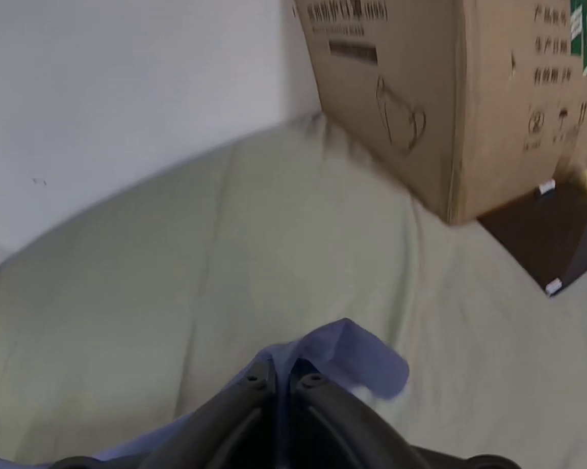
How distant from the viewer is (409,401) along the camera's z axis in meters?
0.23

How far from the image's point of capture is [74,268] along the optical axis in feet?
1.75

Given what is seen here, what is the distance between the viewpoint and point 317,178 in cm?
54.2

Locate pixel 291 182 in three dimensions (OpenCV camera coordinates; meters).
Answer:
(-0.003, -0.101, 0.553)

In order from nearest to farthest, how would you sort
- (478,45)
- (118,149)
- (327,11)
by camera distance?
(478,45) → (327,11) → (118,149)

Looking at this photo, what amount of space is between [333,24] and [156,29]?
1.463 feet

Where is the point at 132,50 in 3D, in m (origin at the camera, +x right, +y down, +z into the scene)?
(-0.412, -0.486, 0.579)

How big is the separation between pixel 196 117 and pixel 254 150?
8.49 inches

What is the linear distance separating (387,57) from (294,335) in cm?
41.2

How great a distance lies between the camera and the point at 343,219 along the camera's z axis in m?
0.44

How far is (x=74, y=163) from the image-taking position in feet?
2.29

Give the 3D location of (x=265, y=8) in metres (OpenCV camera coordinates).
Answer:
(-0.064, -0.595, 0.611)

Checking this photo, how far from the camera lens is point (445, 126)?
31.9 centimetres

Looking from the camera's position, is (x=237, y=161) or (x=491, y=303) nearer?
(x=491, y=303)

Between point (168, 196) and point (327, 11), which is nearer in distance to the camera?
point (327, 11)

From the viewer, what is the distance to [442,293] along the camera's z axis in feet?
1.01

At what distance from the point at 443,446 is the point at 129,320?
1.428 feet

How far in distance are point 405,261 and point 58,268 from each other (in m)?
0.75

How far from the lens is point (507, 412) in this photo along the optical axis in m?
0.19

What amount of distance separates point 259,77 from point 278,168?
0.33m

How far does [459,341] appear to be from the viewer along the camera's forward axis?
260mm

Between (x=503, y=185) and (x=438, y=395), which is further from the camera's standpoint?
(x=503, y=185)

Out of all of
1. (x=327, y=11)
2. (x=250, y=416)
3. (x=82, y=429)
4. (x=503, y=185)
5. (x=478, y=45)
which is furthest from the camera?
(x=327, y=11)
